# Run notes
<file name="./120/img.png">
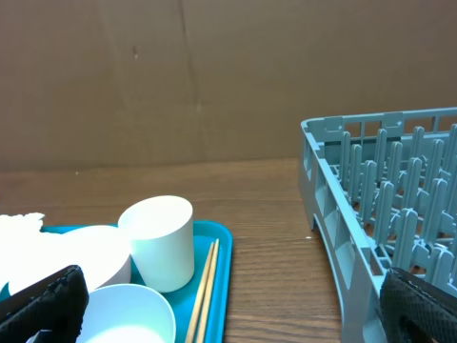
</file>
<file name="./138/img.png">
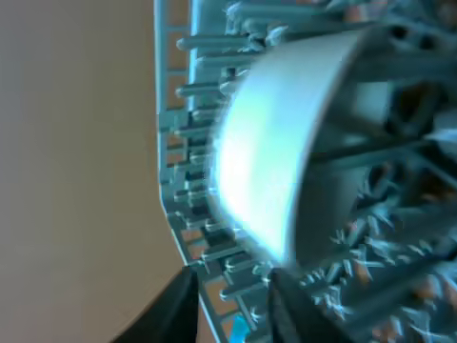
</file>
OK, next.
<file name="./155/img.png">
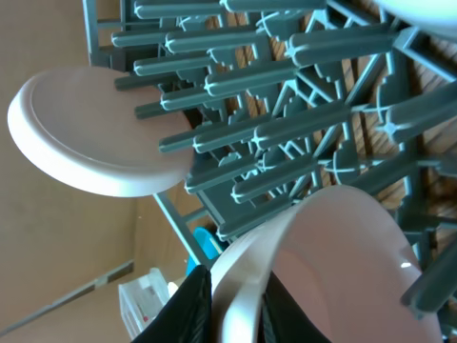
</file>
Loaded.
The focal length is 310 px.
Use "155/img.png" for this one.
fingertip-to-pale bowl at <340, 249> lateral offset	Right: 0.05 m.
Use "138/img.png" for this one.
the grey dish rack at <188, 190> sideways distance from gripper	Left: 0.07 m.
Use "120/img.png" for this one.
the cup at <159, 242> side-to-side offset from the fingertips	Left: 0.07 m.
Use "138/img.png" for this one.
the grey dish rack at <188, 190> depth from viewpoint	0.49 m.
